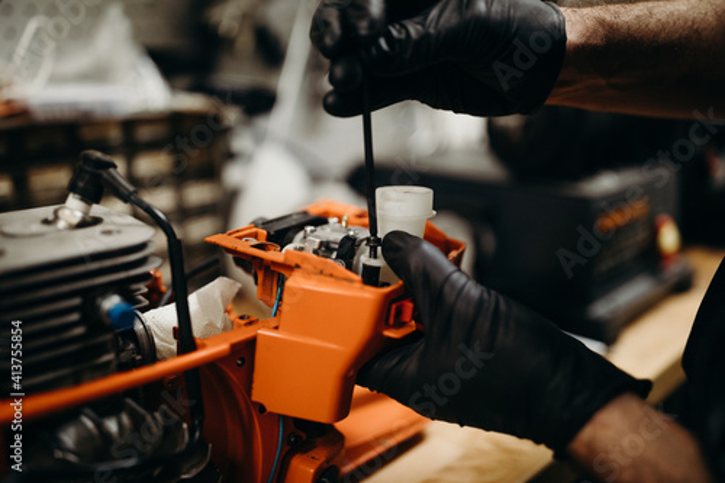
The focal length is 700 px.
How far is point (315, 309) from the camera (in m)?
0.427
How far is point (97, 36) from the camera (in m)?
0.960
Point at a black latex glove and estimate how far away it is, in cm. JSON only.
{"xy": [489, 357], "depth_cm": 43.0}
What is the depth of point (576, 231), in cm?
75.3
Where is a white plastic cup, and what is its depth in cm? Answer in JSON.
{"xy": [403, 209], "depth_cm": 46.3}
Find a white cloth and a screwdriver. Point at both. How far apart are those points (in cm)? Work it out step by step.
White cloth: at (199, 312), depth ≈ 48.7 cm
Screwdriver: at (370, 192), depth ≈ 46.3 cm
Gap across the image ≈ 14.4 cm
Depth gap = 48.7 - 46.3 = 2.4 cm
Straight-line distance = sqrt(gap across the image^2 + depth gap^2) = sqrt(14.4^2 + 2.4^2) = 14.6 cm
